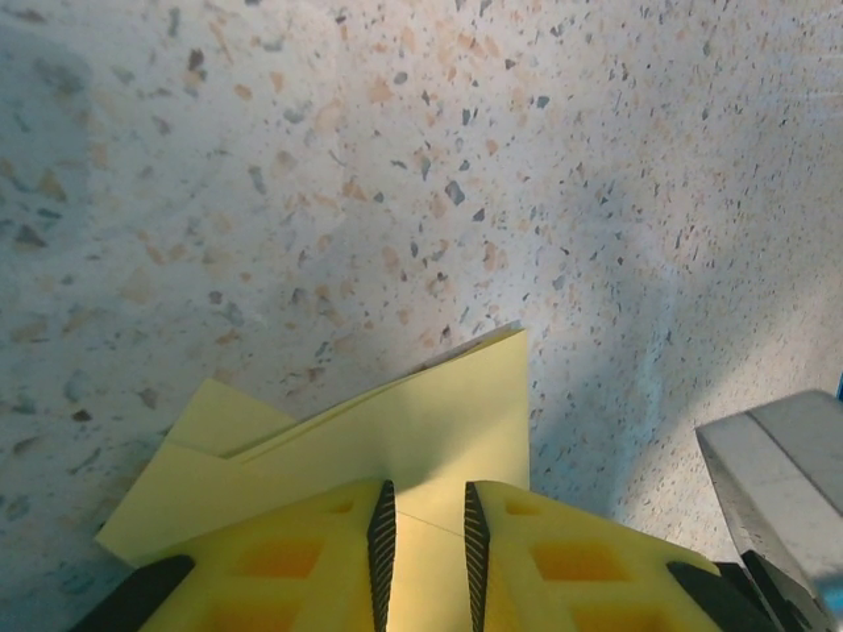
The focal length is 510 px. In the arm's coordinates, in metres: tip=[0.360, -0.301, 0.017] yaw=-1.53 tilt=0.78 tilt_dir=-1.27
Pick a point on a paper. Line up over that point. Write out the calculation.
Paper: pixel (436, 421)
Spot straight below the gripper: (409, 490)
Gap right in the image ≈ 0.006 m
Gap up in the image ≈ 0.012 m
Image right, in the arm's axes = (cos(yaw), sin(yaw)) = (cos(-1.53), sin(-1.53)) = (0.041, -0.999)
Image up, in the arm's axes = (-sin(yaw), cos(yaw)) = (0.999, 0.041)
Move = gap right × image right + gap up × image up = 0.006 × (0.041, -0.999) + 0.012 × (0.999, 0.041) = (0.012, -0.006) m
Target = tip + move = (0.360, -0.301) + (0.012, -0.006) = (0.372, -0.307) m
Distance to move = √(0.012² + (-0.006)²) = 0.013 m
Lined up already (within 0.02 m)? 0.013 < 0.02, so yes
